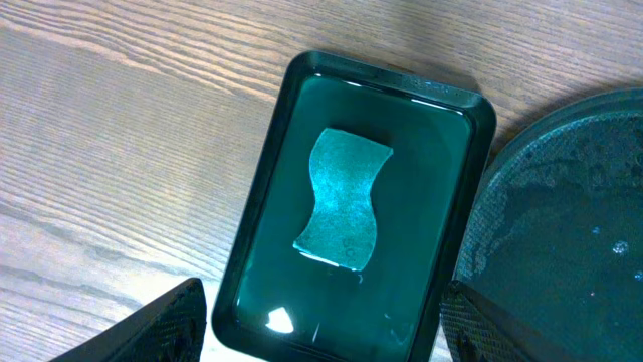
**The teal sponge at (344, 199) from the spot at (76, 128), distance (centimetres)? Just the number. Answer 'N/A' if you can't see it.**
29.5

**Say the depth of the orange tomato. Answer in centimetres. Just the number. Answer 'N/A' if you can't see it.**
N/A

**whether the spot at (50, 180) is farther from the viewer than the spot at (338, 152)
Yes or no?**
Yes.

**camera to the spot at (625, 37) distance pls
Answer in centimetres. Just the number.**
31.2

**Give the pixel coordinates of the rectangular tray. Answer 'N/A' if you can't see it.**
(454, 112)

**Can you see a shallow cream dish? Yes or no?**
No.

